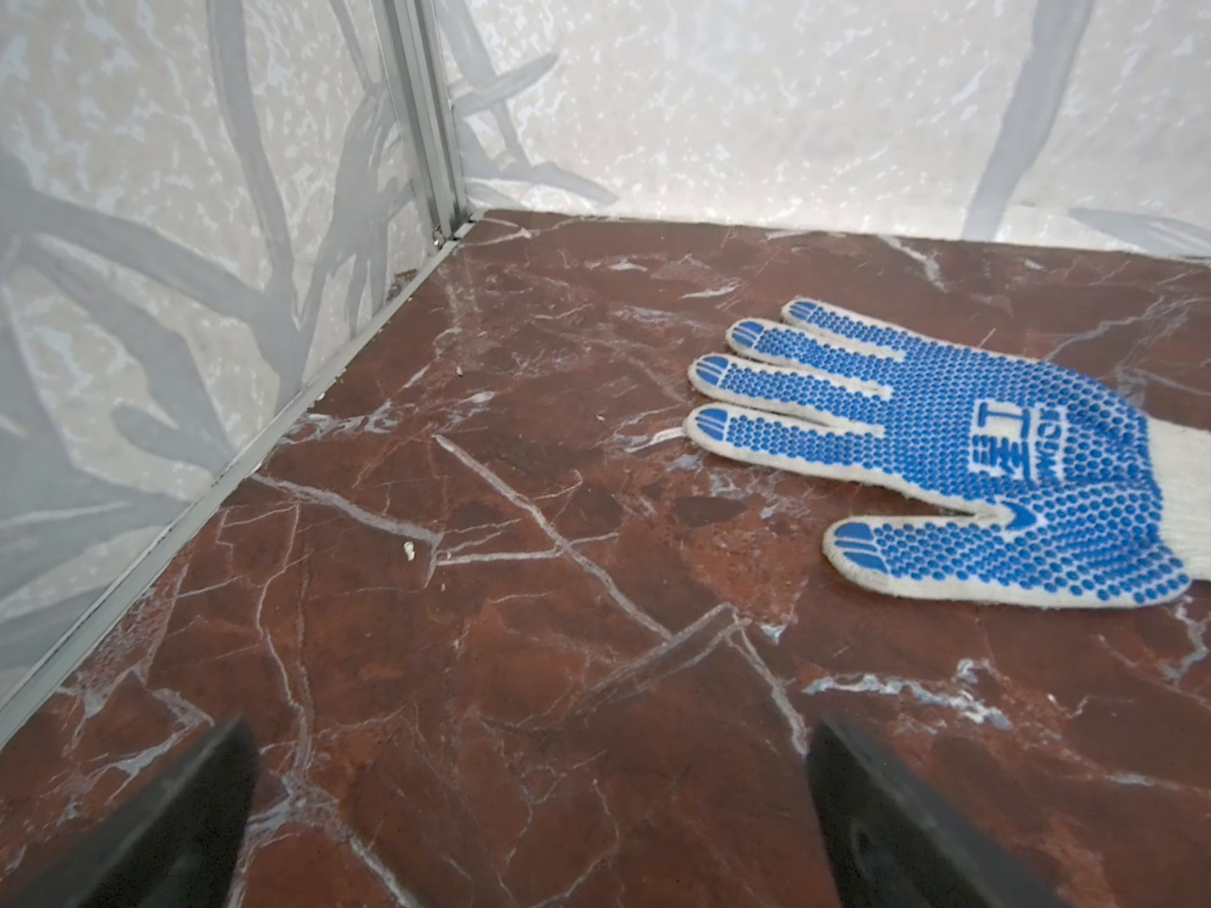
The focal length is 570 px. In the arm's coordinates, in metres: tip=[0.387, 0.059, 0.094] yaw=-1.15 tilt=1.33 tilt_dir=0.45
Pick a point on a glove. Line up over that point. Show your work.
Glove: at (1108, 502)
Spot straight below the gripper: (562, 901)
Gap right in the image: about 0.199 m
Gap up in the image: about 0.096 m
Image right, in the arm's axes = (cos(yaw), sin(yaw)) = (cos(-1.15), sin(-1.15)) = (0.408, -0.913)
Image up, in the arm's axes = (-sin(yaw), cos(yaw)) = (0.913, 0.408)
Move = gap right * image right + gap up * image up = 0.199 * (0.408, -0.913) + 0.096 * (0.913, 0.408) = (0.169, -0.143) m
Goal = tip + move = (0.387, 0.059) + (0.169, -0.143) = (0.556, -0.084) m
Length of the move = sqrt(0.169^2 + (-0.143)^2) = 0.221 m
Lined up before moving (within 0.02 m)? 0.221 >= 0.02, so no
